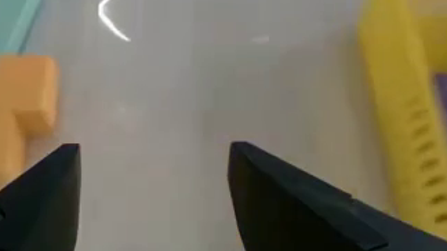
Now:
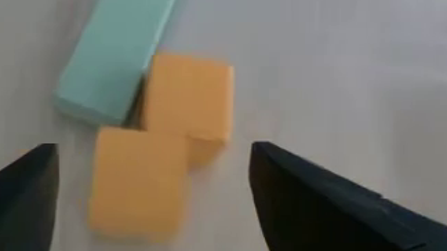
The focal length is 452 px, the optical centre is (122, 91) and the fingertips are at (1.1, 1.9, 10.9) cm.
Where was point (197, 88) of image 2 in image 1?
[24, 77]
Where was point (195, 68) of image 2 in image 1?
[23, 63]
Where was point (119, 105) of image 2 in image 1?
out of view
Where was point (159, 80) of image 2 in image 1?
out of view
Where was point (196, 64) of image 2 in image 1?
[25, 60]
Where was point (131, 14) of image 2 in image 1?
out of view
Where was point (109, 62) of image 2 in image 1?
out of view
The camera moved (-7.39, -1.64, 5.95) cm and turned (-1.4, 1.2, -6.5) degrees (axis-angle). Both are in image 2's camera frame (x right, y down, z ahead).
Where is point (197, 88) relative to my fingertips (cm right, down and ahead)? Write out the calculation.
In image 1: (24, 77)
Lens distortion: small
Corrected for the turn = (24, 77) rotated by (1.4, -1.2, 6.5) degrees = (17, 54)
Parallax in x = 17 - 197 = -180 px
Pixels from centre = 17 - 122 = -105 px
Depth = (focal length * move right - pixels from centre * move ahead) / parallax = (452 * (-7.39) - (-105) * 5.95) / (-180) = (-3340.28 - (-624.75)) / (-180) = -2715.53 / (-180) = 15.1 cm
Right of the camera = (x - centre x) * depth / focal length = (197 - 122) * 15.1 / 452 = 2.5 cm
Down from the camera = (y - centre y) * depth / focal length = (88 - 91) * 15.1 / 452 = -0.1 cm
Offset = (right, down, depth) - fingertips = (2.5, -0.1, 15.1) - (1.1, 1.9, 10.9) = (1.4, -2.0, 4.2) cm
Between the fingers? no
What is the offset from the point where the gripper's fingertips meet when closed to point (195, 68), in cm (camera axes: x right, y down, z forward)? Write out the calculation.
In image 1: (23, 63)
Lens distortion: small
Corrected for the turn = (23, 63) rotated by (1.4, -1.2, 6.5) degrees = (17, 40)
Parallax in x = 17 - 195 = -178 px
Pixels from centre = 17 - 122 = -105 px
Depth = (focal length * move right - pixels from centre * move ahead) / parallax = (452 * (-7.39) - (-105) * 5.95) / (-178) = (-3340.28 - (-624.75)) / (-178) = -2715.53 / (-178) = 15.3 cm
Right of the camera = (x - centre x) * depth / focal length = (195 - 122) * 15.3 / 452 = 2.5 cm
Down from the camera = (y - centre y) * depth / focal length = (68 - 91) * 15.3 / 452 = -0.8 cm
Offset = (right, down, depth) - fingertips = (2.5, -0.8, 15.3) - (1.1, 1.9, 10.9) = (1.4, -2.7, 4.4) cm
Between the fingers? no
